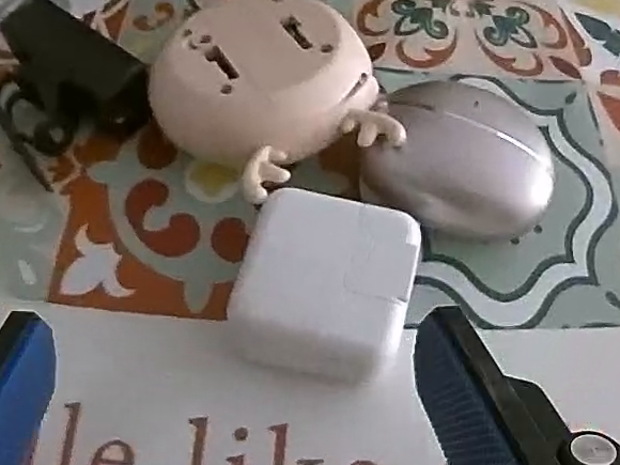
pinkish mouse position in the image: (458, 172)
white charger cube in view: Y
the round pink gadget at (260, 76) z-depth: 19 cm
